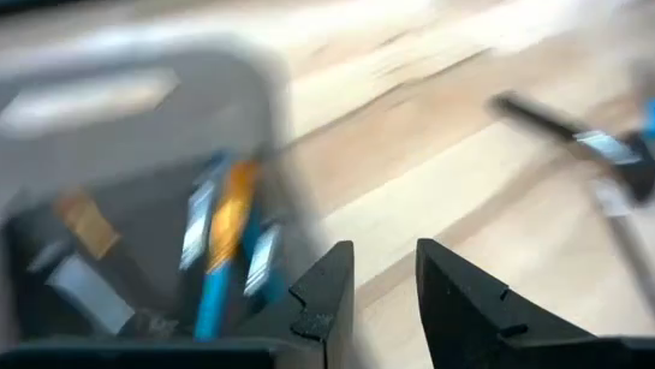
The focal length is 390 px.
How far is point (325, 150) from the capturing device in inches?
9.55

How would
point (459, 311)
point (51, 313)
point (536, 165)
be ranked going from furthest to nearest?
point (536, 165) → point (51, 313) → point (459, 311)

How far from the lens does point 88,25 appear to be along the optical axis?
233 millimetres

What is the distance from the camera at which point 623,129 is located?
309mm

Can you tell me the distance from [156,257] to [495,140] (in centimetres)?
23.2

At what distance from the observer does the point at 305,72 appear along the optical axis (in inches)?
10.27

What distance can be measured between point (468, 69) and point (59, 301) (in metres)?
0.294

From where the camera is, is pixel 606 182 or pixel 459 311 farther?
pixel 606 182

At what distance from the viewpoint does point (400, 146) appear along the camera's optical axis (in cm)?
25.7

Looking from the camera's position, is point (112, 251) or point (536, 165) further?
point (536, 165)

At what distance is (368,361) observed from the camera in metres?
0.200

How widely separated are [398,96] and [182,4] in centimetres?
15.4

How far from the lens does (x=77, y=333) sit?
0.180m

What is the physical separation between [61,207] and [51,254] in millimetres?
24

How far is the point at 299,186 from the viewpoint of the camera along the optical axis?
9.01 inches

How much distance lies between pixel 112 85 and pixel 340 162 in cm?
13.7

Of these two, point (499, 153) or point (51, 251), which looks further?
point (499, 153)

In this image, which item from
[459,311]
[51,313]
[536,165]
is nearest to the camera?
[459,311]

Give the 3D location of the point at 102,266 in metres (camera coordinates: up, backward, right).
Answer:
(-0.040, -0.193, -0.108)

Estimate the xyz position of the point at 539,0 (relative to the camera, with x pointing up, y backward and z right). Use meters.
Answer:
(0.171, -0.349, 0.197)

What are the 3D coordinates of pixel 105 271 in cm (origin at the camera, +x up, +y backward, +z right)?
(-4.2, -19.3, -10.7)

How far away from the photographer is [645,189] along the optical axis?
0.284 meters

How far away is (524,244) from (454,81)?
12.9 centimetres
